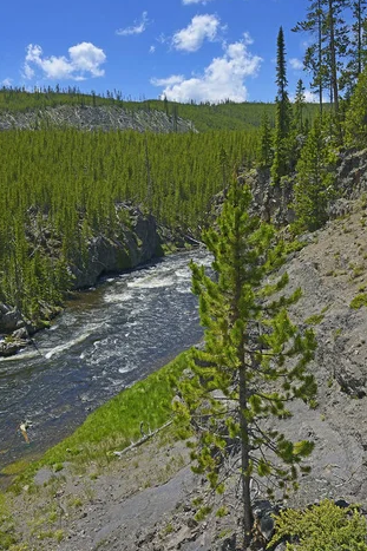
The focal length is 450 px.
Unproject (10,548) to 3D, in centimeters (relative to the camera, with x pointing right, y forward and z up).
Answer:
(-731, 1932, -1145)

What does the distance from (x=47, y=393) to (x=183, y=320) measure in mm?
19839

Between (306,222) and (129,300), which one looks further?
(129,300)

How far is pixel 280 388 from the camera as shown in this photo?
22.8 meters

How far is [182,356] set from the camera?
36683mm

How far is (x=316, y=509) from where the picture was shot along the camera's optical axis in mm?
12256

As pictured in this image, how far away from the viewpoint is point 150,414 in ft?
97.7

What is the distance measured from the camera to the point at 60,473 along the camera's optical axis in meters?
24.9

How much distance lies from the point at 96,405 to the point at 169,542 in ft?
61.7

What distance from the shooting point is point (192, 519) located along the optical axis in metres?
16.6

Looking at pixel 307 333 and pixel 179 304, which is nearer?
pixel 307 333

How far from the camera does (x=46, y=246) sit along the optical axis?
7806cm

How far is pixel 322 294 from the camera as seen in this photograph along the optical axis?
2678 cm

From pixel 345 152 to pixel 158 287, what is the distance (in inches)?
1441

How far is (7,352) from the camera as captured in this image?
4648 centimetres

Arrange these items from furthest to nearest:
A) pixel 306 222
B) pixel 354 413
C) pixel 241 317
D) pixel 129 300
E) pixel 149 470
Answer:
pixel 129 300
pixel 306 222
pixel 149 470
pixel 354 413
pixel 241 317

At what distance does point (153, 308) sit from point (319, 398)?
3974 centimetres

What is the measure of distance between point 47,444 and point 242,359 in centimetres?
2083

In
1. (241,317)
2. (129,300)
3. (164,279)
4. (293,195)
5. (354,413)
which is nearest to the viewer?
(241,317)

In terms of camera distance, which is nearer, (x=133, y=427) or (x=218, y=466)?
(x=218, y=466)

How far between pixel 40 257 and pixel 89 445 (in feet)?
160

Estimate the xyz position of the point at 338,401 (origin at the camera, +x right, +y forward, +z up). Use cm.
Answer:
(631, 1870, -514)

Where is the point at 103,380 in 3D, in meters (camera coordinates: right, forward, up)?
(-6.82, 38.40, -8.88)
